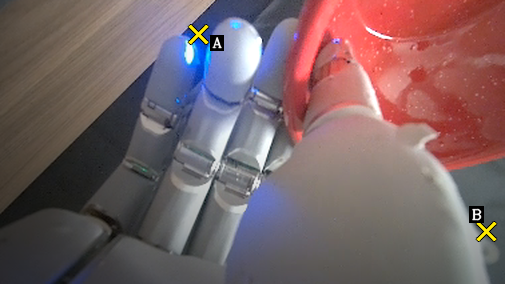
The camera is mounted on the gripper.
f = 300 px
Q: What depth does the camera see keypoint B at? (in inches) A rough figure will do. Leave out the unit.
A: 24
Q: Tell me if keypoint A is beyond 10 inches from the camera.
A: yep
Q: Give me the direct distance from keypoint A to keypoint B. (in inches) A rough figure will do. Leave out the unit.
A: 26
